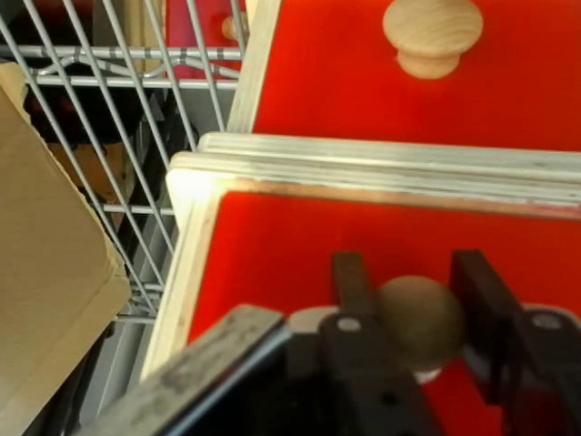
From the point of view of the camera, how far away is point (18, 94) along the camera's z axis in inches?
14.30

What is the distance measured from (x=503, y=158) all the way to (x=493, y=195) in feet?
0.041

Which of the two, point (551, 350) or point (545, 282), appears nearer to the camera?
point (551, 350)

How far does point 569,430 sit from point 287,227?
0.117 meters

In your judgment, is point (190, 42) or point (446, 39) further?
point (190, 42)

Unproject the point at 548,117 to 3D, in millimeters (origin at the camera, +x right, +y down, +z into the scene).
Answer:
(82, -32, 212)

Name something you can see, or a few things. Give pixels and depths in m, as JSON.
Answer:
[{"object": "round wooden knob", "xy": [420, 322], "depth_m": 0.157}]

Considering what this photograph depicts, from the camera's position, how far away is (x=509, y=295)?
14.5 centimetres

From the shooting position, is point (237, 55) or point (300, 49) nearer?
point (300, 49)

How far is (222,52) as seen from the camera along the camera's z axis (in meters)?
0.358

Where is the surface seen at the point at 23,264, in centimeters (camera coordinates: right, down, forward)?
(-16.1, 2.8, 40.4)

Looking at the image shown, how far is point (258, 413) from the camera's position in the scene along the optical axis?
120 millimetres

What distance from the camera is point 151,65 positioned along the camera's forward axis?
1.678ft

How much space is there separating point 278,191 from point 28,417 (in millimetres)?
330

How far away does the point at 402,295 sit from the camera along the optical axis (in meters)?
0.161

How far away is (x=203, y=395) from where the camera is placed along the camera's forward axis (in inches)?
4.21

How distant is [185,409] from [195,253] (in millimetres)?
100

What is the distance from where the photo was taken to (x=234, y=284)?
0.195 meters
